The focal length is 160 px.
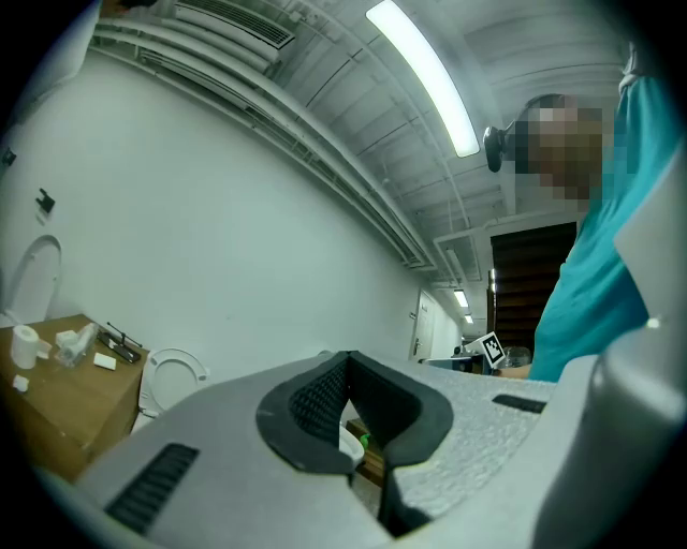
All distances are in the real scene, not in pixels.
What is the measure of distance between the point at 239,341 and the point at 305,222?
3.792ft

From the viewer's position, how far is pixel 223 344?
2.968ft

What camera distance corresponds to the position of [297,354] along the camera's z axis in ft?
4.17

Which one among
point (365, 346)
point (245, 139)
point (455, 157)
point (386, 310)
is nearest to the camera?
point (245, 139)

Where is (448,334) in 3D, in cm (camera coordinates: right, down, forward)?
(300.5, 182.5, 412.3)

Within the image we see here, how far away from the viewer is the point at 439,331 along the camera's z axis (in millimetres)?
3649

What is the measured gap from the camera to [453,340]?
447.6cm

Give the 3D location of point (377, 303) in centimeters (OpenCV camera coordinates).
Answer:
(41.9, 42.3, 209.1)

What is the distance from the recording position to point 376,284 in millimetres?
2122

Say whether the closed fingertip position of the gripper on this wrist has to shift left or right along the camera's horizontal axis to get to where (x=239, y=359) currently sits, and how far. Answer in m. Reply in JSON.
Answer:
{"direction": "left", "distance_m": 0.764}

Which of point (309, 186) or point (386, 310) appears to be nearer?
point (309, 186)

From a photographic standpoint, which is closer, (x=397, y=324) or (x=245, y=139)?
(x=245, y=139)

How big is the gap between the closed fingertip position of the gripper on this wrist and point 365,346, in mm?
1944

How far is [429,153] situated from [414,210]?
0.85m

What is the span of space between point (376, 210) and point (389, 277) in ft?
3.20

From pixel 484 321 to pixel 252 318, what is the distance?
5.93 m

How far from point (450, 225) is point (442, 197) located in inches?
19.07

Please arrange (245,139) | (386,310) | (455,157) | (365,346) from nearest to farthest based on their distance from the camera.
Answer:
(245,139) < (455,157) < (365,346) < (386,310)

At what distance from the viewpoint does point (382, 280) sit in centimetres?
222.5

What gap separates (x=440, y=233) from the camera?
89.83 inches

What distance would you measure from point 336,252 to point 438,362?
60.05 inches

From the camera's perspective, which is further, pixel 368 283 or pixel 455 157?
pixel 368 283

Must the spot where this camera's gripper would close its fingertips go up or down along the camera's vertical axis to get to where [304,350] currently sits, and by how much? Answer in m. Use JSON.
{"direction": "down", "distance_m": 0.634}

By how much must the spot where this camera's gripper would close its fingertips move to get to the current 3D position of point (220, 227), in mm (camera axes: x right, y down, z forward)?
(-908, -373, 869)

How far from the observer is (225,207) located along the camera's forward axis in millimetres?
1011

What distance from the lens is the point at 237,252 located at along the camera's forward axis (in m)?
1.06

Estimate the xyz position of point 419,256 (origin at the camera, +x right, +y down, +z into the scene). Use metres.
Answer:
(1.169, -0.242, 2.439)
